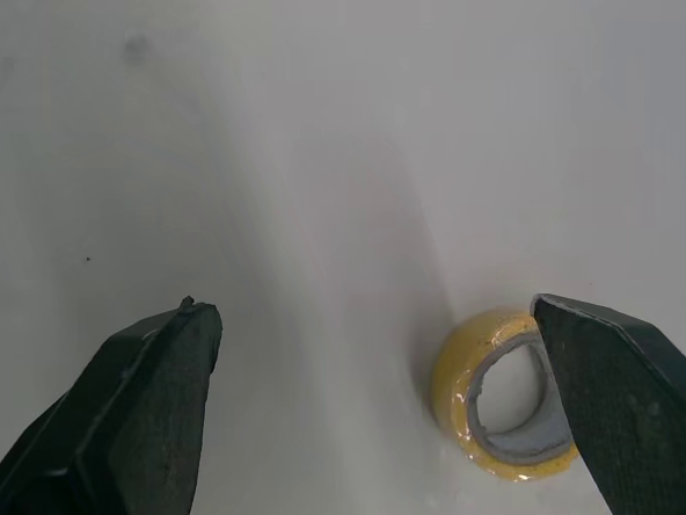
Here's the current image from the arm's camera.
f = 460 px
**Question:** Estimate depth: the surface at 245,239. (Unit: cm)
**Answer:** 12.9

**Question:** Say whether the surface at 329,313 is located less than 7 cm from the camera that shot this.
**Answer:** No

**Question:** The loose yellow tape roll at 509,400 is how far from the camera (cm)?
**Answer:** 13.7

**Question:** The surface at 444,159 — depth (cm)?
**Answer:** 14.1

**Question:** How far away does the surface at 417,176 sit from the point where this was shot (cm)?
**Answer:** 13.9

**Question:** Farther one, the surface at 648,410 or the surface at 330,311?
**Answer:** surface at 330,311

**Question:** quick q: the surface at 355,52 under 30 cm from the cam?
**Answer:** Yes

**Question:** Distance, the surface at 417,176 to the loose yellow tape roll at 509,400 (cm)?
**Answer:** 7.3

